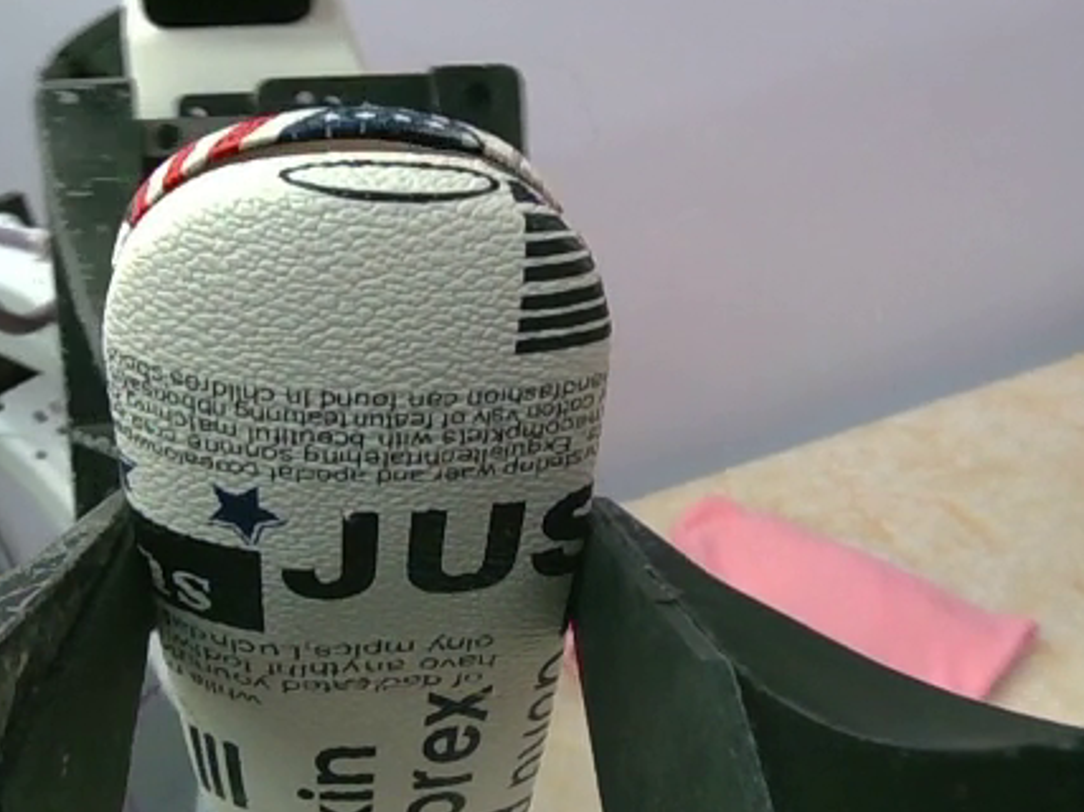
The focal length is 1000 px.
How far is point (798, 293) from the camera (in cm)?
81.9
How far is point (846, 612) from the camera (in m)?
0.592
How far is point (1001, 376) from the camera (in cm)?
86.1
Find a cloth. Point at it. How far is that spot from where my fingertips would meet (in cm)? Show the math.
Where the fingertips would meet: at (376, 514), depth ≈ 14.9 cm
Cloth: at (833, 587), depth ≈ 61.1 cm
Forward = object depth − fingertip depth = 61.1 − 14.9 = 46.2 cm
Right of the fingertips ≈ 27.1 cm
Down from the fingertips ≈ 10.9 cm
Total distance = √(forward² + right² + down²) = √(46.2² + 27.1² + 10.9²) = 54.7 cm
